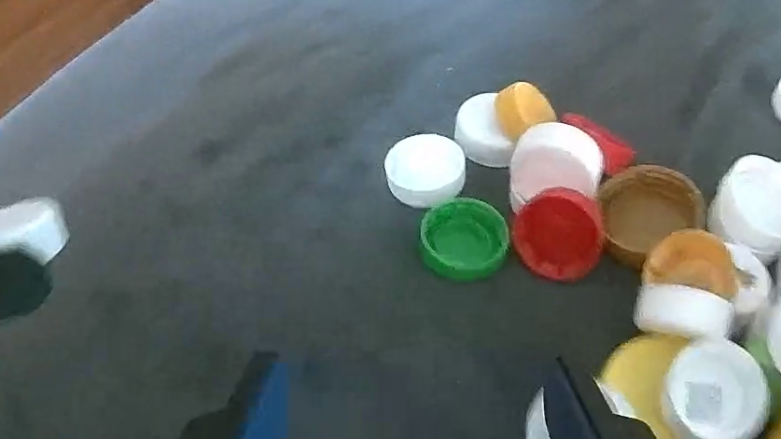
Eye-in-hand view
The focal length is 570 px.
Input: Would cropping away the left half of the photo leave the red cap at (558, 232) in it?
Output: yes
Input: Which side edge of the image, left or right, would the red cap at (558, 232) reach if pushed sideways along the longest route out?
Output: left
